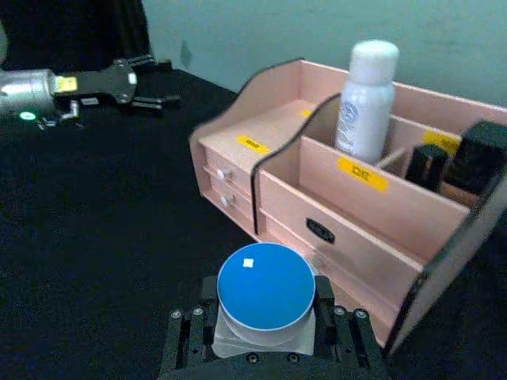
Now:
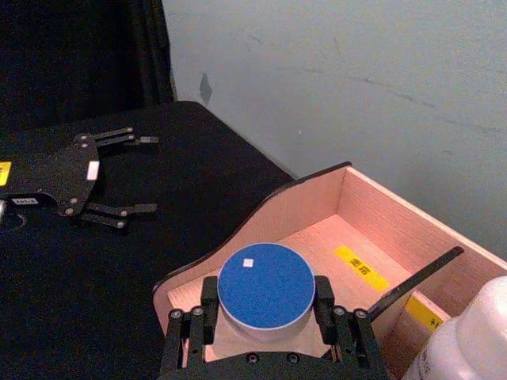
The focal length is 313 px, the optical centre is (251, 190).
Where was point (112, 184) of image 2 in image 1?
[126, 125]
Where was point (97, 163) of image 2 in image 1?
[134, 74]
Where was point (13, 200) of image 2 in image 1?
[82, 100]
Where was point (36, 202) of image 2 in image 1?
[97, 102]
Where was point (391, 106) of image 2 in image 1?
[327, 25]
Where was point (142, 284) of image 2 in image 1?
[171, 171]
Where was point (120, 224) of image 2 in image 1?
[158, 107]
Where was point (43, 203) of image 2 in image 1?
[102, 102]
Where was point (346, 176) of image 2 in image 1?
[302, 66]
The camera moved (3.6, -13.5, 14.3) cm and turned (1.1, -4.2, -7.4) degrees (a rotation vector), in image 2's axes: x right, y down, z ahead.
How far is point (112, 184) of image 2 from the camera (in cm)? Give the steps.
In image 1: (126, 125)
Lens distortion: small
With the camera's turn undone = (126, 125) rotated by (-1.1, 4.2, 7.4) degrees = (161, 119)
Shift in y = 119 − 184 = -65 px
Pixels from centre = 119 − 190 = -71 px
Depth = (focal length × move down − pixels from centre × move ahead) / shift = (313 × (-13.5) − (-71) × 14.3) / (-65) = (-4225.5 − (-1015.3)) / (-65) = -3210.2 / (-65) = 49.4 cm
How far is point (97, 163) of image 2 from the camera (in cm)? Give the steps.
In image 1: (134, 74)
Lens distortion: small
With the camera's turn undone = (134, 74) rotated by (-1.1, 4.2, 7.4) degrees = (175, 71)
Shift in y = 71 − 163 = -92 px
Pixels from centre = 71 − 190 = -119 px
Depth = (focal length × move down − pixels from centre × move ahead) / shift = (313 × (-13.5) − (-119) × 14.3) / (-92) = (-4225.5 − (-1701.7)) / (-92) = -2523.8 / (-92) = 27.4 cm
